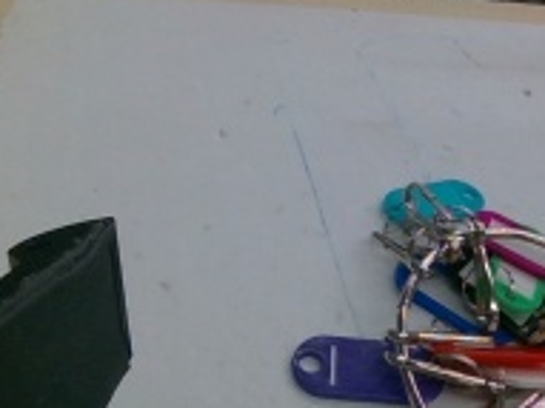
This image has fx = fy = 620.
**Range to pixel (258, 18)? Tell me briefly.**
From the viewpoint of this photo, pixel (258, 18) is 37.2 cm away.

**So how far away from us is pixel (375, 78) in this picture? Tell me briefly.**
Pixel (375, 78) sits 33.5 cm from the camera.

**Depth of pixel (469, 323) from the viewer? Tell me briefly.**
Pixel (469, 323) has a depth from the camera of 20.5 cm.

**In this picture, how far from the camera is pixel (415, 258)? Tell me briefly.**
Looking through the camera, pixel (415, 258) is about 21.5 cm away.

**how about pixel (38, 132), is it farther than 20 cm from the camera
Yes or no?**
Yes.

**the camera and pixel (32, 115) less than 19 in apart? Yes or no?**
Yes.

